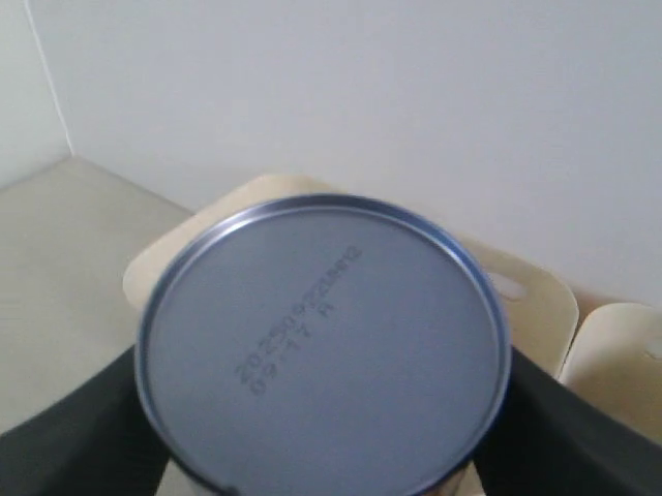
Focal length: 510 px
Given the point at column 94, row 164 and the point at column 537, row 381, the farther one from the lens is the point at column 94, row 164.
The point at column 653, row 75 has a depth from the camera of 34.4 centimeters.
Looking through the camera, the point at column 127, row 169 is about 84.8 centimeters away.
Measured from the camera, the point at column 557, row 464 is 7.5 centimeters away.
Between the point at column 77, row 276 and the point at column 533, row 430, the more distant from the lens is the point at column 77, row 276.
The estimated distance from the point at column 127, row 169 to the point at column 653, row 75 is 74.6 centimeters.
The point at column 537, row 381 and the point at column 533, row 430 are 1.0 centimeters apart.
